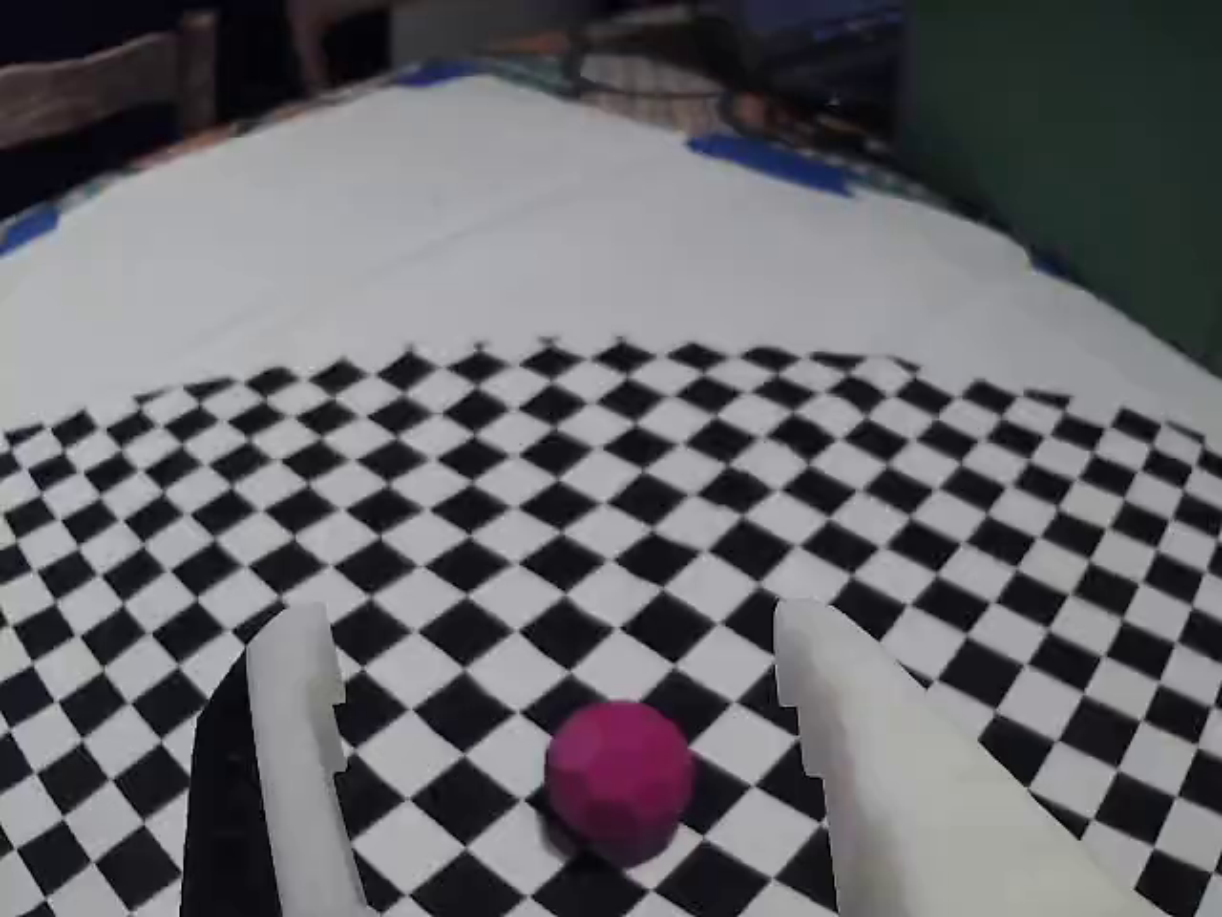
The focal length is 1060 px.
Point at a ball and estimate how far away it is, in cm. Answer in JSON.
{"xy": [621, 774], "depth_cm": 21.4}
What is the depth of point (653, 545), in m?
0.316
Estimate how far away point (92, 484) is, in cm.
32.2
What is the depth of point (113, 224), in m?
0.506
